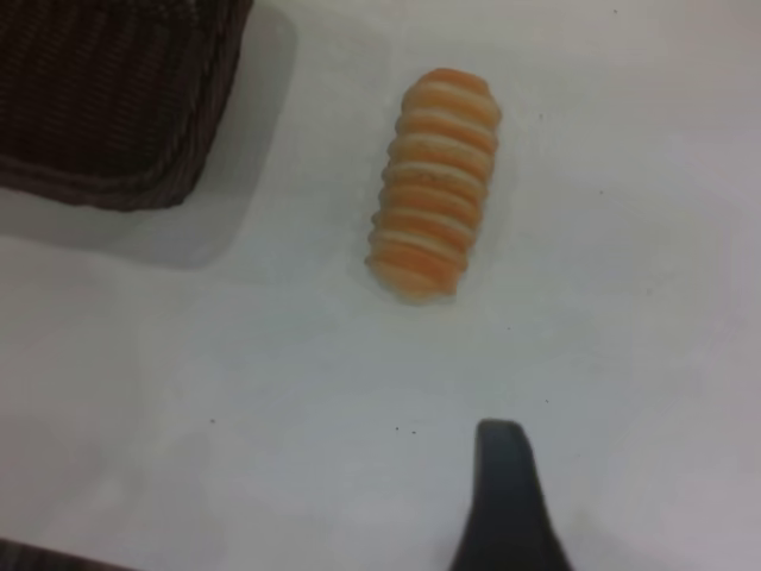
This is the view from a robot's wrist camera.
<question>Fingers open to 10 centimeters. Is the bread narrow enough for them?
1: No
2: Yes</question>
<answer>2: Yes</answer>
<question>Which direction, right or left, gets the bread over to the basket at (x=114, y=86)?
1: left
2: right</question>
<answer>1: left</answer>
